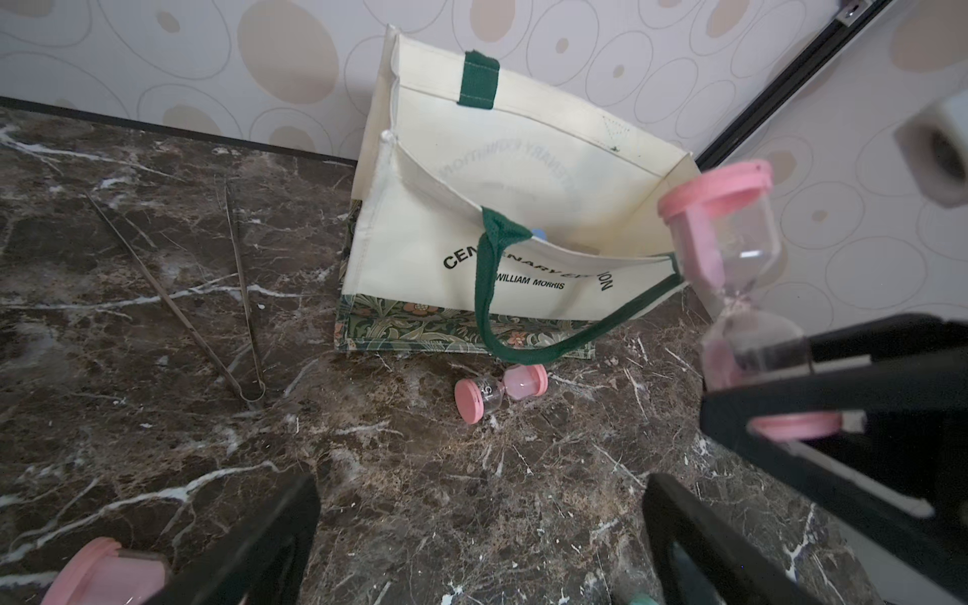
<question>Camera view: the canvas bag at pixel column 523, row 173 left or right of the gripper?</question>
<answer>Should be right.</answer>
<question>wrist cam says up or down from the gripper axis for the canvas bag at pixel column 523, row 173?</question>
<answer>It's up.</answer>
<question>how far do the fingers have to go forward to get to the canvas bag at pixel column 523, row 173</question>
<answer>That'd be 34.8 centimeters.</answer>
